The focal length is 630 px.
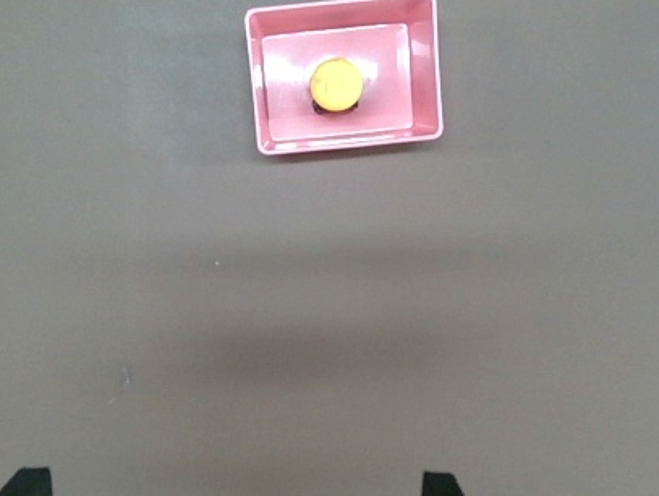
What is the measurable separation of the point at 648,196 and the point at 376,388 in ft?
0.985

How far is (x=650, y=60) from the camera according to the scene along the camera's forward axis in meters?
0.564

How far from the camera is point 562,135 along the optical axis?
0.569m

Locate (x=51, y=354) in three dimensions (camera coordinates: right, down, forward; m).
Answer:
(-0.259, 0.099, 0.562)

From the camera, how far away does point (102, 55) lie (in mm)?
528

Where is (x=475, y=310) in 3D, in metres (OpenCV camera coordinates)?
(0.133, 0.058, 0.587)

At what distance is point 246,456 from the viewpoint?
591 millimetres

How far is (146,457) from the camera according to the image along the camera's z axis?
58.4cm

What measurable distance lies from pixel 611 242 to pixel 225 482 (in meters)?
0.423

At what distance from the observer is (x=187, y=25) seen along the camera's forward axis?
1.737 ft

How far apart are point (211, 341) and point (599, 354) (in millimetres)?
363

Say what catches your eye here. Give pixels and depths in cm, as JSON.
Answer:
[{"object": "pink-red box", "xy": [342, 5], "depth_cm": 47.9}, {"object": "yellow button", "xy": [335, 83], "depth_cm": 46.5}]

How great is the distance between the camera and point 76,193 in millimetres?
543

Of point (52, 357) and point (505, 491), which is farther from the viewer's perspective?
point (505, 491)

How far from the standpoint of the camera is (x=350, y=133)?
554 millimetres

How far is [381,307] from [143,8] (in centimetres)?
33.4

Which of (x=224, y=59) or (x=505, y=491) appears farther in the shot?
(x=505, y=491)
